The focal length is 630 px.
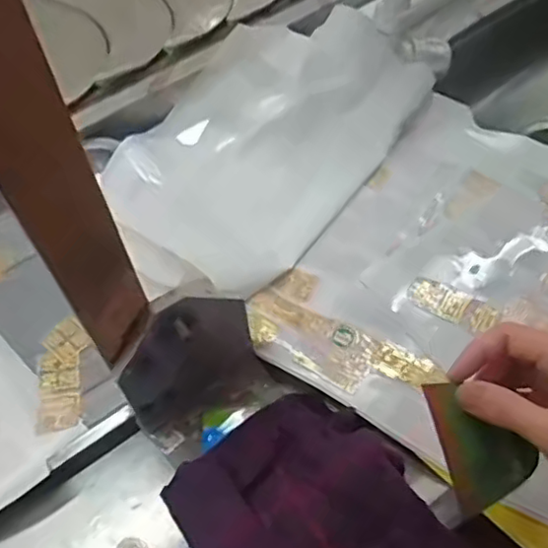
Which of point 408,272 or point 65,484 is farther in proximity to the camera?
point 408,272

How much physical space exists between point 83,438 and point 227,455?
0.107m

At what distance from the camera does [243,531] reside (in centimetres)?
39.9

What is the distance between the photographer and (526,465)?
14.53 inches

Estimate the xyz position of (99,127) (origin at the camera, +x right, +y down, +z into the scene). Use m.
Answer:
(-0.161, -0.132, 0.621)

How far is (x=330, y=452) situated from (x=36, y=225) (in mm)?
235

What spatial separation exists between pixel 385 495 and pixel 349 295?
0.180m

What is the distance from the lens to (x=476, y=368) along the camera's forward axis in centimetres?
36.9

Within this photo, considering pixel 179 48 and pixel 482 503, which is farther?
pixel 179 48

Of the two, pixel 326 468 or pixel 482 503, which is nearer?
pixel 482 503

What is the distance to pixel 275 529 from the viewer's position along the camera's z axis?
15.65 inches

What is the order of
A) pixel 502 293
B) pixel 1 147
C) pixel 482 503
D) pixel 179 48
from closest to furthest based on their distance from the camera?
pixel 1 147 → pixel 482 503 → pixel 502 293 → pixel 179 48

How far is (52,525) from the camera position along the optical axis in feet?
1.424

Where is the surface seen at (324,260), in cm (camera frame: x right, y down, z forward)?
(4.4, -0.9, 53.8)

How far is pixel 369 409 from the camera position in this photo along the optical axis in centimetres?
46.5

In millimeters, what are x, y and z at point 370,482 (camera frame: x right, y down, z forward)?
(64, 139, 404)

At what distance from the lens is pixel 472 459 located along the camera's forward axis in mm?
375

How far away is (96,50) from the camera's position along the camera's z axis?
0.710m

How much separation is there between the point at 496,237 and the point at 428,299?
101mm

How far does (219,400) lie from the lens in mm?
478

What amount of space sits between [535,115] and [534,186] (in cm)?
24.0

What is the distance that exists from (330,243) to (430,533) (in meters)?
0.254

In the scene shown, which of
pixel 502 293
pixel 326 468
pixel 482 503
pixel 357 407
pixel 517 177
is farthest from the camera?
pixel 517 177
